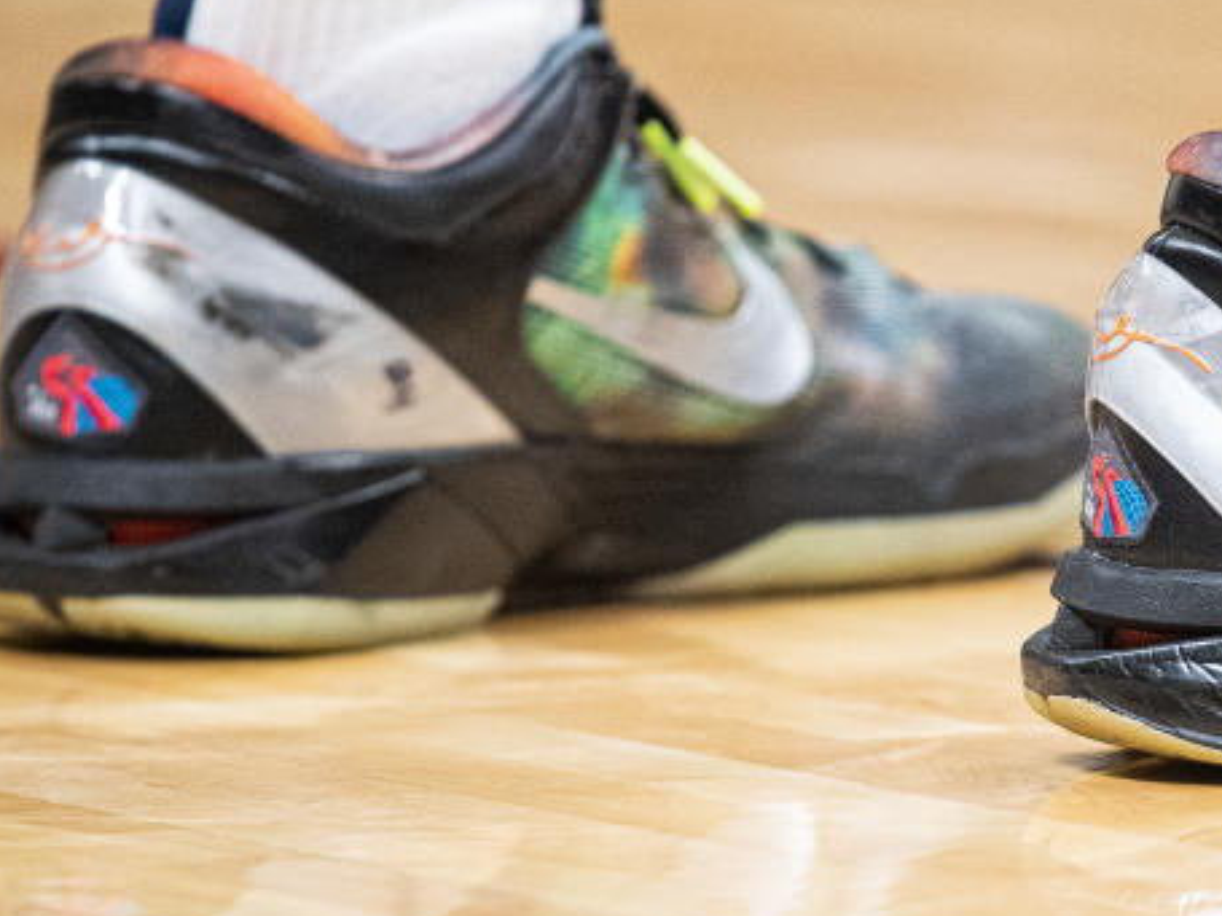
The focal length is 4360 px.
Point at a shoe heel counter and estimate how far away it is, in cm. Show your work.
Location: (205, 337)
Edges: (6, 278), (511, 428)
Apparent span = sqrt((511 - 6)^2 + (428 - 278)^2) = 527 px
Physical span ≈ 11.9 cm
Distance = focal length * physical span / apparent span = 4360 * 11.9 / 527 = 98.5 cm
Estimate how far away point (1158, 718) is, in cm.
86.0
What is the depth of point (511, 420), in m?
1.038
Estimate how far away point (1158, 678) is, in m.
0.860
